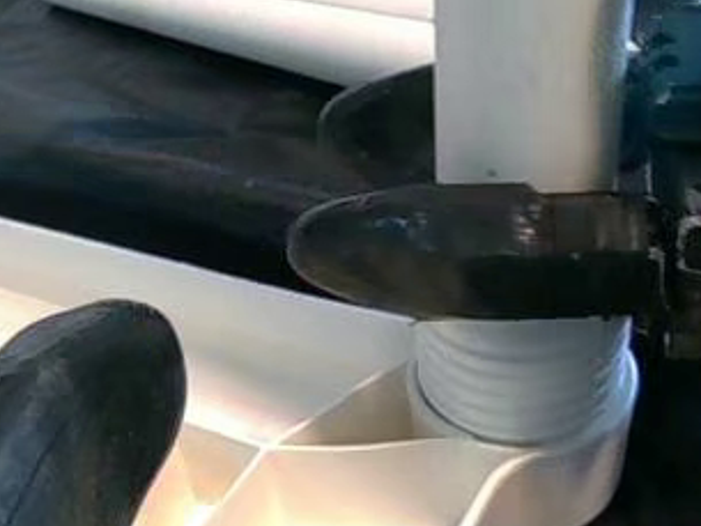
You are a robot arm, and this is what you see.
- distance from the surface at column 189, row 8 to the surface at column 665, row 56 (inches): 13
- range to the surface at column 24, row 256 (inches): 12
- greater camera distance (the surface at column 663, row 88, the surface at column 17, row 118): surface at column 17, row 118
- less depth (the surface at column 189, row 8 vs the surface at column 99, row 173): surface at column 99, row 173
